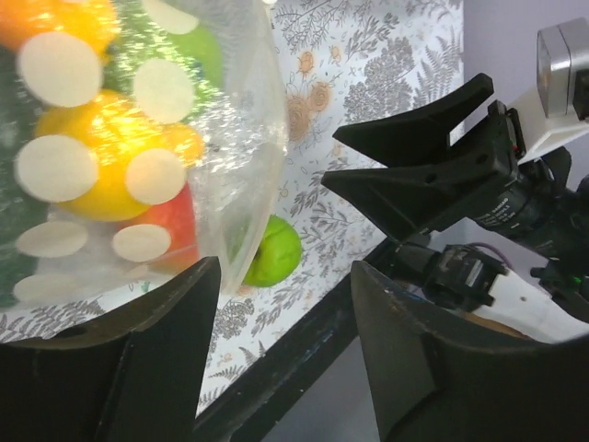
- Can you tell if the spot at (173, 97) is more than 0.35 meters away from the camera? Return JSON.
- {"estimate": false}
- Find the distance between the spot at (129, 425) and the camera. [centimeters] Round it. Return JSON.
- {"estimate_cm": 7}
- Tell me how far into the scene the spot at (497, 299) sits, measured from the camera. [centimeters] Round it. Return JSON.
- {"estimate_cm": 44}
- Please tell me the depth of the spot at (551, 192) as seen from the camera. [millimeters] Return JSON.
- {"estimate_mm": 252}
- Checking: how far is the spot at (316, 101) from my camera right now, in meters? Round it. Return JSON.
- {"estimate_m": 0.38}
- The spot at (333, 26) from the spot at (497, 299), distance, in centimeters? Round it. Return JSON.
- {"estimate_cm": 37}
